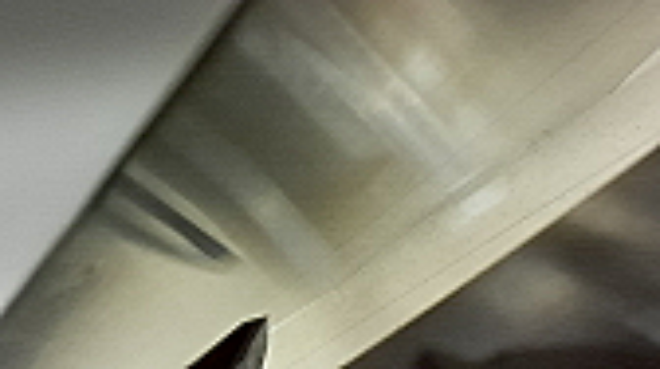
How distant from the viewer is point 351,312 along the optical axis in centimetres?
89.9

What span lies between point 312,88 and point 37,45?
139 millimetres

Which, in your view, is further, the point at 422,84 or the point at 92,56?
the point at 422,84

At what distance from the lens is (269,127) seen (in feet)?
0.826

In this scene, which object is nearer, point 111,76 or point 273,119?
point 111,76

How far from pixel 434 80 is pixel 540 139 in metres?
0.619

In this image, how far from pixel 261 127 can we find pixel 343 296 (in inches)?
28.96

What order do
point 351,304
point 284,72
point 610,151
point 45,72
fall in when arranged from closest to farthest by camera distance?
point 45,72
point 284,72
point 610,151
point 351,304

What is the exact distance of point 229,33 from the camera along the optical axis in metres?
0.195

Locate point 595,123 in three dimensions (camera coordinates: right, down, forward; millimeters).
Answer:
(551, -127, 735)

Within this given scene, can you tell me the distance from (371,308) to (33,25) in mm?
858

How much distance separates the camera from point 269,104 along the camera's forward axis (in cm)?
23.6

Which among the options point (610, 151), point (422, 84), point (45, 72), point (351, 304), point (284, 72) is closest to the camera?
point (45, 72)

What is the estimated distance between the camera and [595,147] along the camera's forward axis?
73.9 cm

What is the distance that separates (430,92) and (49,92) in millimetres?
234

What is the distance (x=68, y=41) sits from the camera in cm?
15.6

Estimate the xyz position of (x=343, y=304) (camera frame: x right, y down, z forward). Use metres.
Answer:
(0.037, 0.306, 0.905)

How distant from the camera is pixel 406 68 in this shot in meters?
0.241

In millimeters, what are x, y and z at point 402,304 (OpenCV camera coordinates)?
(177, 290, 859)

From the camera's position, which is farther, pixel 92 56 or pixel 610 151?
pixel 610 151

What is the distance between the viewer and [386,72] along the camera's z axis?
0.237m

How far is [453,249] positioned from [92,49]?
0.802m

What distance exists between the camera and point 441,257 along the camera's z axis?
83.4cm
